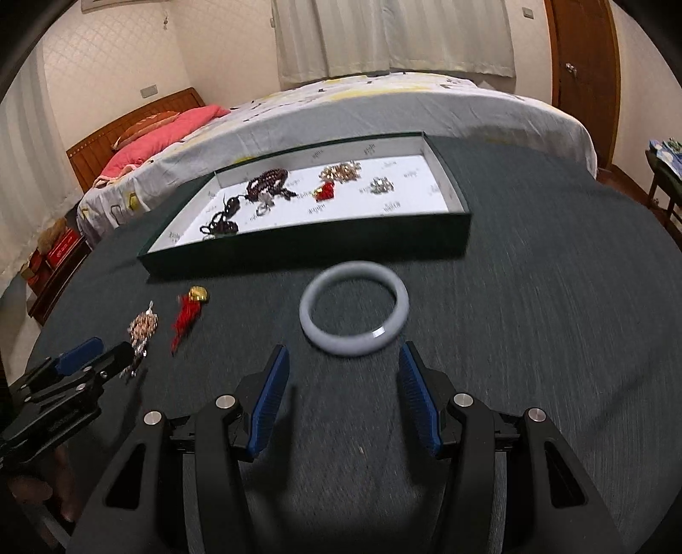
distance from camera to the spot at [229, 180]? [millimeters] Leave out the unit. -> 362
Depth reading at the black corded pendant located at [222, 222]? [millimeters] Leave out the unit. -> 259
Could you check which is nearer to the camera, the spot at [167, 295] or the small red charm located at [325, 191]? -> spot at [167, 295]
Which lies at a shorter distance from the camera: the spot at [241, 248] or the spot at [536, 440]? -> spot at [536, 440]
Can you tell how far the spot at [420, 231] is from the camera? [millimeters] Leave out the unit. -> 171
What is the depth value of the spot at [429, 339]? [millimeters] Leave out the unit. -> 141
